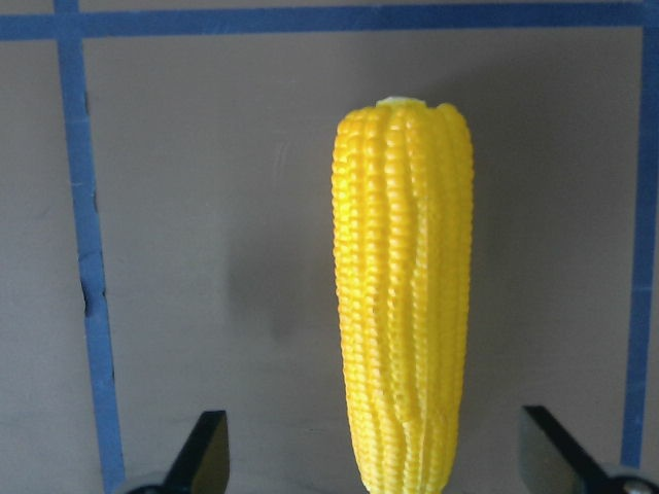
Relative to the gripper's fingertips, the corn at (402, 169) is positioned 1.1 cm to the right, 8.4 cm up and 1.0 cm forward.
